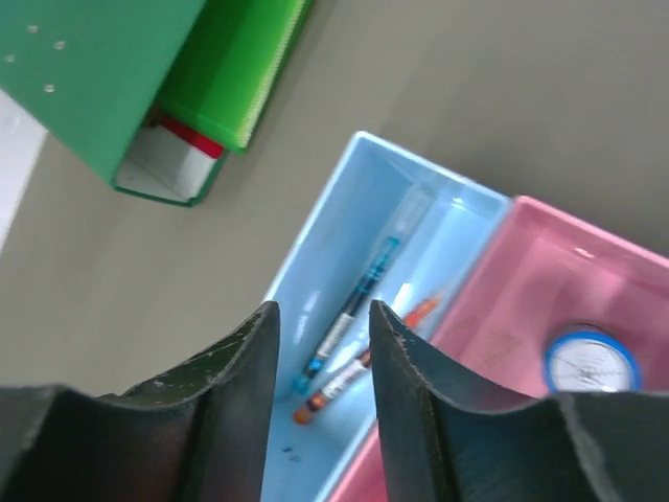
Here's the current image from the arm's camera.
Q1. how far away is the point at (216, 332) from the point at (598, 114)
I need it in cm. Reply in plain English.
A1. About 26.6 cm.

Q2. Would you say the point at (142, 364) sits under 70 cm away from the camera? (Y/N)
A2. Y

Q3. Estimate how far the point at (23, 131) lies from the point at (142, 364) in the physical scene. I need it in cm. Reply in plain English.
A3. roughly 36.9 cm

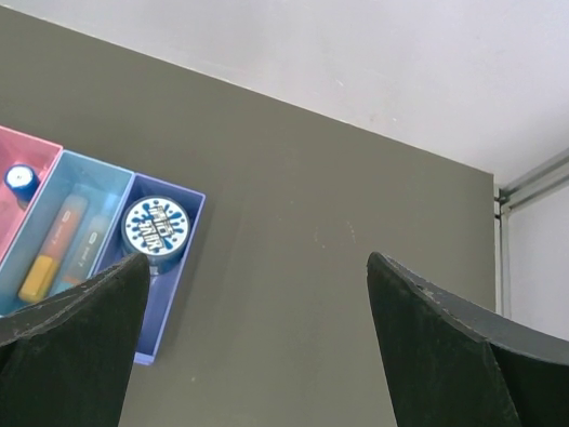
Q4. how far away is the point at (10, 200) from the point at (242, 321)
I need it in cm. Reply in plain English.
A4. About 28.4 cm.

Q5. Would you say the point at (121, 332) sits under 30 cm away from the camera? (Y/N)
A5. Y

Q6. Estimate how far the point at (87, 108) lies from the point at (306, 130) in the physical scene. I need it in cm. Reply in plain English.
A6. roughly 28.2 cm

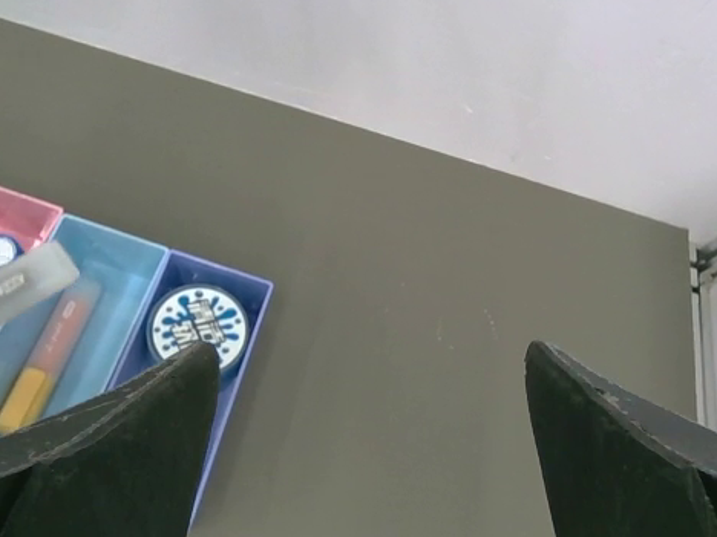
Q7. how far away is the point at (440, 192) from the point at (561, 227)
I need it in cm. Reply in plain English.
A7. About 12.4 cm.

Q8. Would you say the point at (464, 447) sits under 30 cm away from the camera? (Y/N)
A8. N

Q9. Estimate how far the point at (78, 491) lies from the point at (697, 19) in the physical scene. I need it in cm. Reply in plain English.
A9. roughly 46.5 cm

